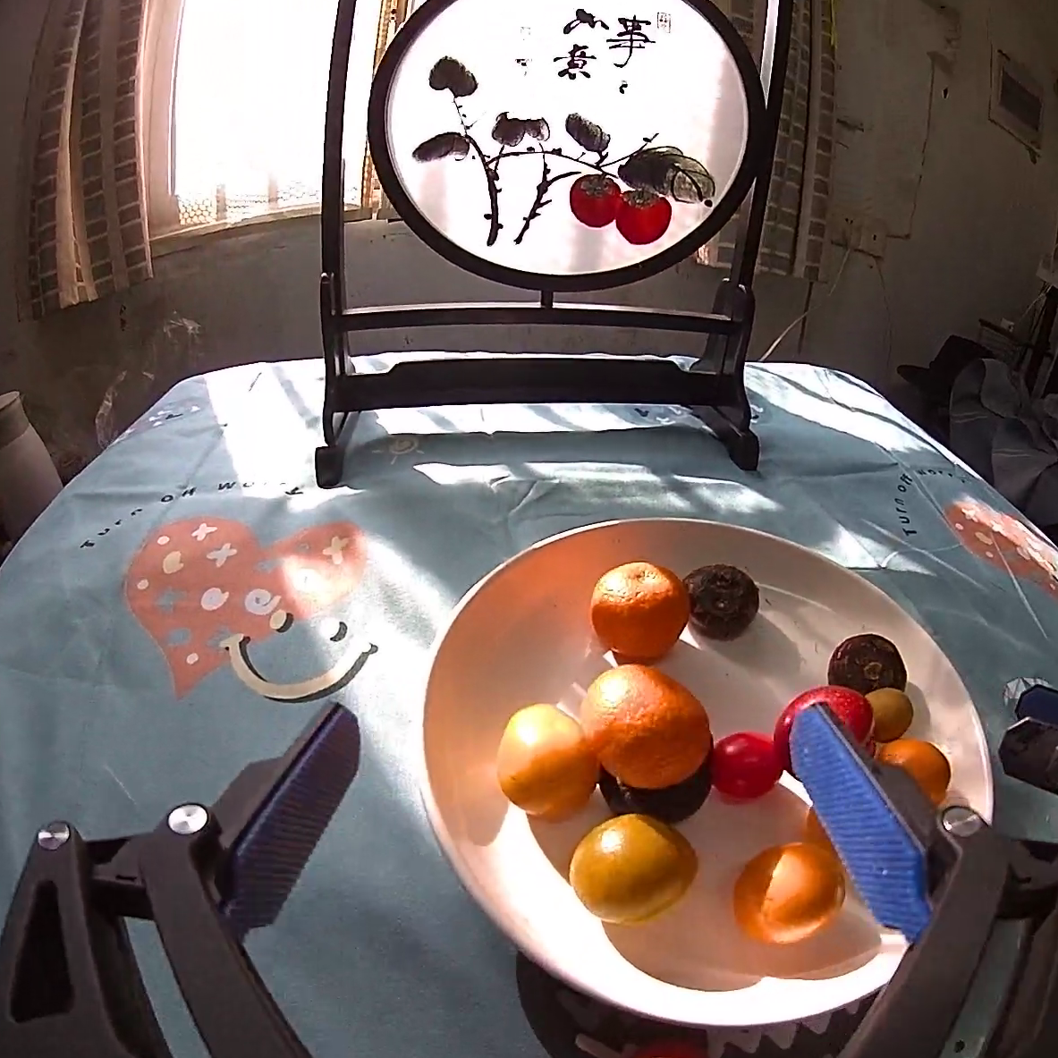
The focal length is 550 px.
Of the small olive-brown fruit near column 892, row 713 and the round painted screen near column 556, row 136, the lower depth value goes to the small olive-brown fruit.
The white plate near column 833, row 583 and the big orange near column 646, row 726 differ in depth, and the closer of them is the big orange.
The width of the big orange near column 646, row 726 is 3.7 cm.
